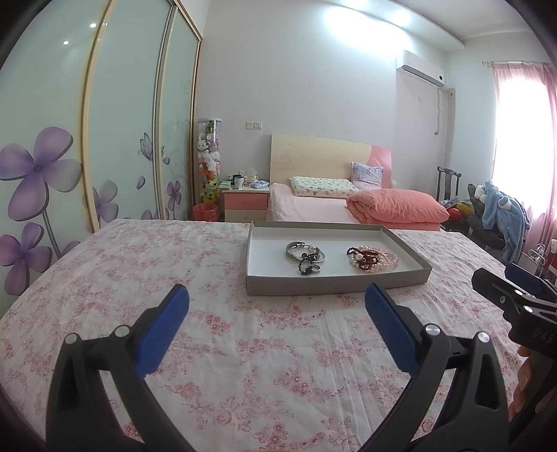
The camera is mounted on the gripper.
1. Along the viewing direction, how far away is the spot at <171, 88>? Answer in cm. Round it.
136 centimeters
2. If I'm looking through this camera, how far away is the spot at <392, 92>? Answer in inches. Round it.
80 inches
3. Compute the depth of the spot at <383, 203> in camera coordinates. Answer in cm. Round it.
126 centimeters
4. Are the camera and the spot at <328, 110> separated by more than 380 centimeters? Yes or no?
no
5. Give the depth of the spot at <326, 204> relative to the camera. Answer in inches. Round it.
70 inches
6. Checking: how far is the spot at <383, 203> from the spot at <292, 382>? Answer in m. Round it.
1.32 meters
